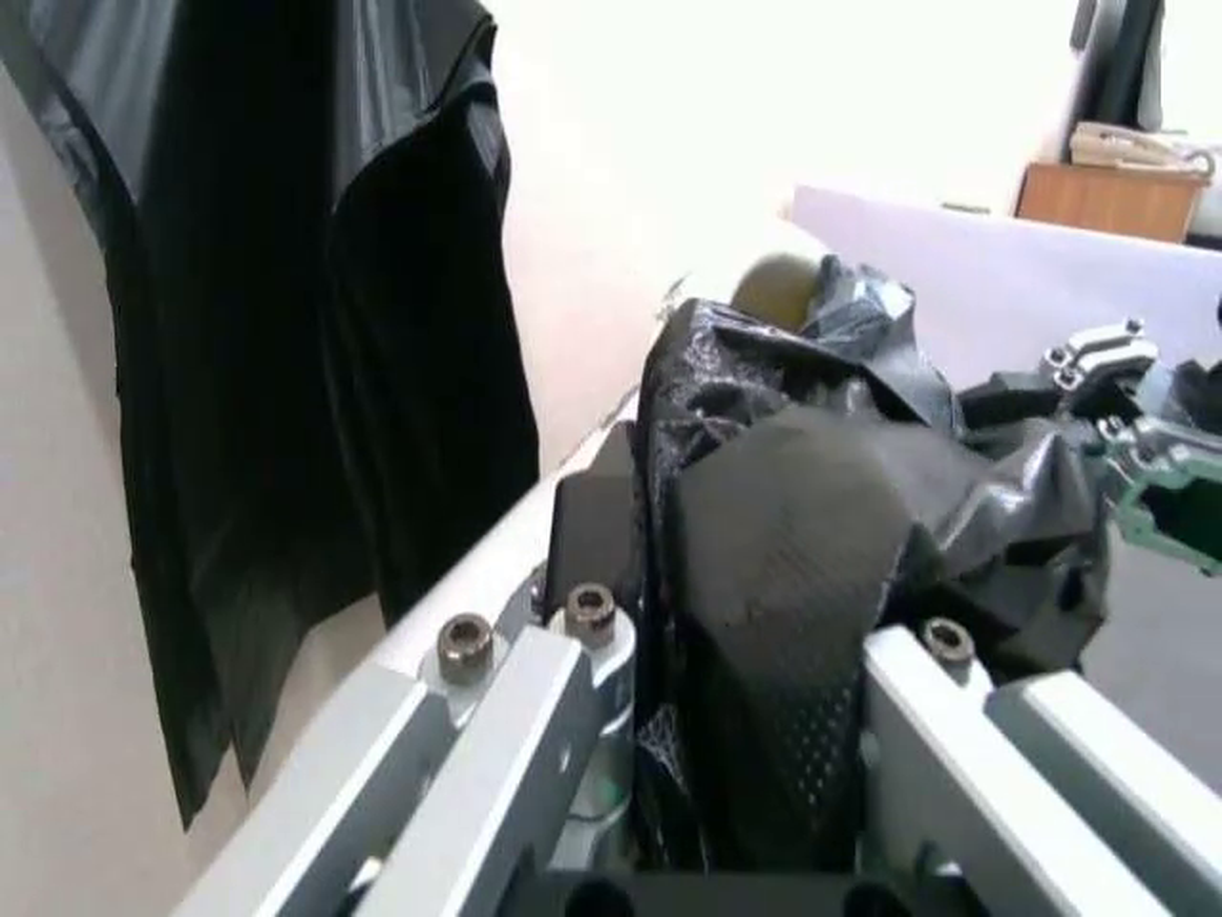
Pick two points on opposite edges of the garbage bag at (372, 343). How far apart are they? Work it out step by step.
Real size: about 17.9 cm
Opposite edges: (121, 404), (511, 311)
Size in pixels = sqrt((511 - 121)^2 + (404 - 311)^2) = 401 px
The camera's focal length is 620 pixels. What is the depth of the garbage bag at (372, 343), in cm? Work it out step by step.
Depth = focal length * real size / size in pixels = 620 * 17.9 / 401 = 27.7 cm
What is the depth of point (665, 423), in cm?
12.0
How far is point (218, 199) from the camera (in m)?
0.244
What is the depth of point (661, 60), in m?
0.531
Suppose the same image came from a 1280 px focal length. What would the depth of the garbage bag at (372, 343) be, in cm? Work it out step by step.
Depth = focal length * real size / size in pixels = 1280 * 17.9 / 401 = 57.1 cm
